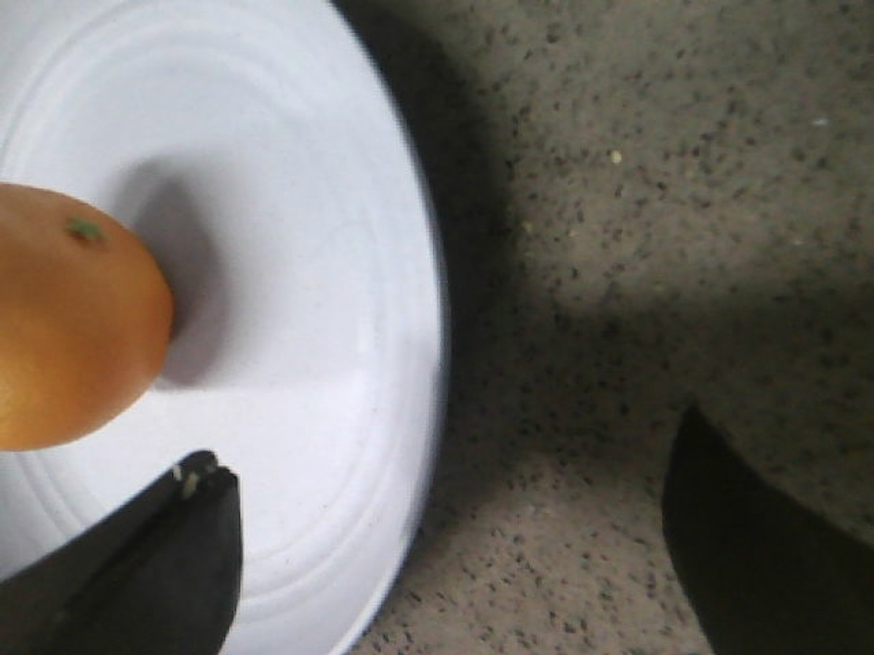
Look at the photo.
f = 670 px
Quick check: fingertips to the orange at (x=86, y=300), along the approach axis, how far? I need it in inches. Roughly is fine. 2 in
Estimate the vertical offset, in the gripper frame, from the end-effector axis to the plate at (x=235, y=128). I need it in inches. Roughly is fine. 2 in up
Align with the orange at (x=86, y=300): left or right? left
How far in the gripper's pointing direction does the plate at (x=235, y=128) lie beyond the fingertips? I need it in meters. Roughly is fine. 0.11 m
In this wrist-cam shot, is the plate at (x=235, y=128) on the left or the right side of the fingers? left
